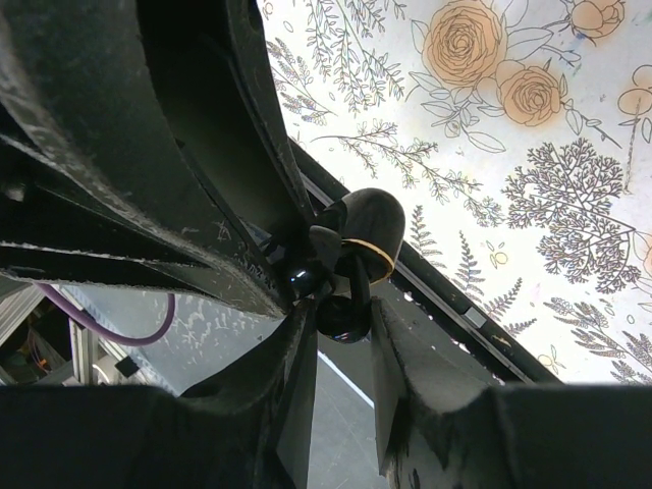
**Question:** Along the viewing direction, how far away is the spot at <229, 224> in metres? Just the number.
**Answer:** 0.101

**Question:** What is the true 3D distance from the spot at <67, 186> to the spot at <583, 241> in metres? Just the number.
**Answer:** 0.223

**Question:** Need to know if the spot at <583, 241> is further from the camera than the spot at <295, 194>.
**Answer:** Yes.

